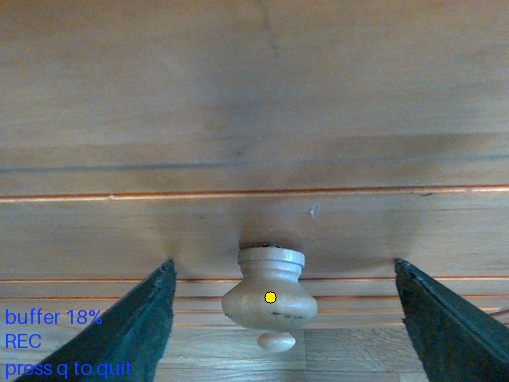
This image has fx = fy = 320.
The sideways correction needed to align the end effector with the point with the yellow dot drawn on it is 0.4 cm to the left.
